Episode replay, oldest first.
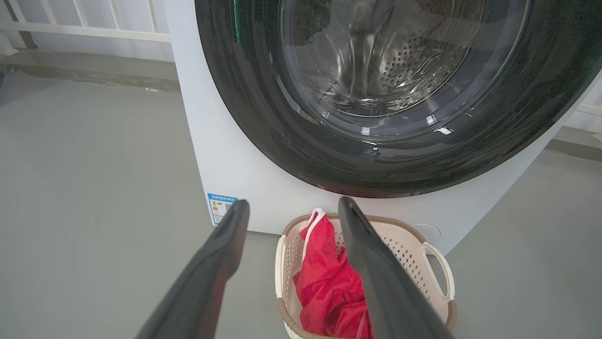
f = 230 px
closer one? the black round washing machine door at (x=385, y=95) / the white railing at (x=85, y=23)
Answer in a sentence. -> Between the black round washing machine door at (x=385, y=95) and the white railing at (x=85, y=23), the one closer to the camera is the black round washing machine door.
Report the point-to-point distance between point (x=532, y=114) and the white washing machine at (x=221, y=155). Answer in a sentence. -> The 3D distance between point (x=532, y=114) and the white washing machine at (x=221, y=155) comes to 0.442 m.
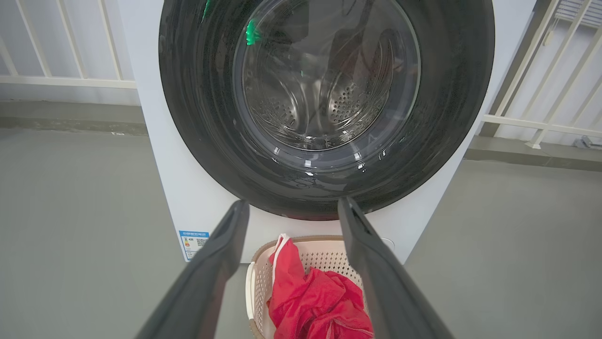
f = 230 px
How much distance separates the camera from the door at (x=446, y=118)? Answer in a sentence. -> The door at (x=446, y=118) is at a depth of 0.351 m.
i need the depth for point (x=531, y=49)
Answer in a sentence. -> The photo places point (x=531, y=49) at a depth of 0.906 m.
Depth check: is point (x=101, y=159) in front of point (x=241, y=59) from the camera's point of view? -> nope
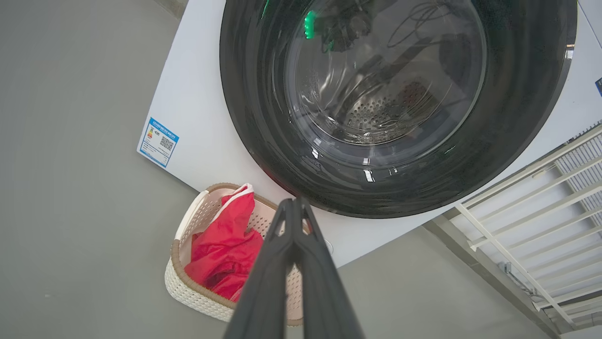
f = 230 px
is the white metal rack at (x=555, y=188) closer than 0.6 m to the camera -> nope
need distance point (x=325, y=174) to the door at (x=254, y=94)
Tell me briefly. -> Straight-line distance, point (x=325, y=174) to the door at (x=254, y=94): 0.181 m.
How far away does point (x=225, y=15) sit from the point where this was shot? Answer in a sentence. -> Point (x=225, y=15) sits 0.289 m from the camera.
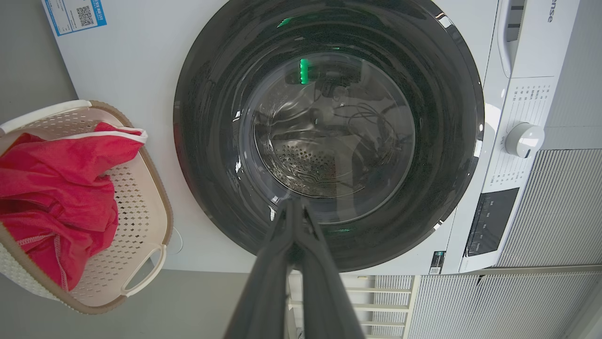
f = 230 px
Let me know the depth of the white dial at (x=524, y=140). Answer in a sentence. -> The range from the camera to the white dial at (x=524, y=140) is 0.322 m.
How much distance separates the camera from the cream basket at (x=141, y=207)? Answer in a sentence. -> The distance from the camera to the cream basket at (x=141, y=207) comes out to 0.434 m.
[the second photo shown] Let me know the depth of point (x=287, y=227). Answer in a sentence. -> Seen from the camera, point (x=287, y=227) lies at a depth of 0.497 m.
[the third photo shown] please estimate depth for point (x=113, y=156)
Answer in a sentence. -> Point (x=113, y=156) is at a depth of 0.466 m.
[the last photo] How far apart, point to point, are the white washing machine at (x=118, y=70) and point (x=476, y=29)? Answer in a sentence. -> From the white washing machine at (x=118, y=70) to point (x=476, y=29) it is 0.510 m.
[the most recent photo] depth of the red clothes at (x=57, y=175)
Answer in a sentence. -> Seen from the camera, the red clothes at (x=57, y=175) lie at a depth of 0.284 m.
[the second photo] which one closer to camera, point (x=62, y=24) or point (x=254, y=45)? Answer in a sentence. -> Of point (x=62, y=24) and point (x=254, y=45), nearest the camera position is point (x=254, y=45).
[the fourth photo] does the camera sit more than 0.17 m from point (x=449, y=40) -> yep
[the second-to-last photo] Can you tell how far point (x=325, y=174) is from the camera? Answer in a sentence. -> The camera is separated from point (x=325, y=174) by 0.410 m.
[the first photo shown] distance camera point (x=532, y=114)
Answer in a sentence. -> Point (x=532, y=114) is at a depth of 0.274 m.
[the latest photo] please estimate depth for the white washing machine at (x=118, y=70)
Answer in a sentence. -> The white washing machine at (x=118, y=70) lies at roughly 0.349 m from the camera.
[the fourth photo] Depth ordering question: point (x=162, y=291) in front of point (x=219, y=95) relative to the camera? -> nope
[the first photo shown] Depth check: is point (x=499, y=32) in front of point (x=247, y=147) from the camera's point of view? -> yep
